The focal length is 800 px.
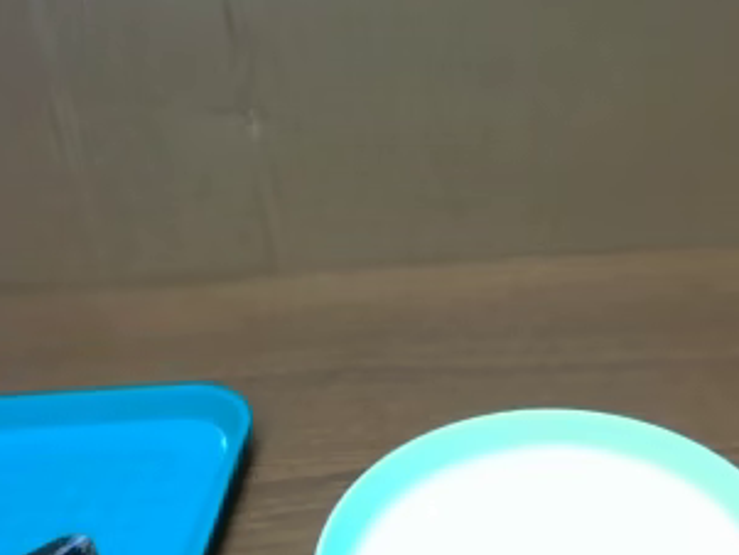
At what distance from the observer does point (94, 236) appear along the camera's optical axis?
2.234ft

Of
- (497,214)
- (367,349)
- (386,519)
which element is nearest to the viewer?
(386,519)

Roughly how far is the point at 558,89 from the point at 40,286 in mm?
453

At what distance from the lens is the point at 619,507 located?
1.119 feet

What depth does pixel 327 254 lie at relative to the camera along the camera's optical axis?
65.6 cm

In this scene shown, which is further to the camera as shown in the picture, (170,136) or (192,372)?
(170,136)

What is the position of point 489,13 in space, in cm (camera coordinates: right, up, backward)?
(8.6, 18.7, -56.0)

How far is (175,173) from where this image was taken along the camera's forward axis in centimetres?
64.7

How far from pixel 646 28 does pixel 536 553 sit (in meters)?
0.388

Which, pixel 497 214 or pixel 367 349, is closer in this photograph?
pixel 367 349

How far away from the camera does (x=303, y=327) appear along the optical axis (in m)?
0.567

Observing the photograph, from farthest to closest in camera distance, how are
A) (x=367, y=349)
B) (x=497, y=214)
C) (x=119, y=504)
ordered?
(x=497, y=214) → (x=367, y=349) → (x=119, y=504)

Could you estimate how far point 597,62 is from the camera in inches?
22.11

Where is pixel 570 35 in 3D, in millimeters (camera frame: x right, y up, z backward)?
(145, 173, -557)

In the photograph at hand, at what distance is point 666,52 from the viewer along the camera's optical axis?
551 mm

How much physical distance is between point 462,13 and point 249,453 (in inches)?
13.15

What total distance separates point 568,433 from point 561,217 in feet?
0.913

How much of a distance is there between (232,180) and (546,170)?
0.800 feet

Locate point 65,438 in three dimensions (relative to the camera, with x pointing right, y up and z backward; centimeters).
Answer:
(-16.9, -9.1, -47.6)

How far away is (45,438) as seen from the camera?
47.9 cm

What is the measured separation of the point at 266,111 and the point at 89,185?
15.8cm

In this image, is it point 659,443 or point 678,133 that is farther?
point 678,133

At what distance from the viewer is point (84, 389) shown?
52.8 cm
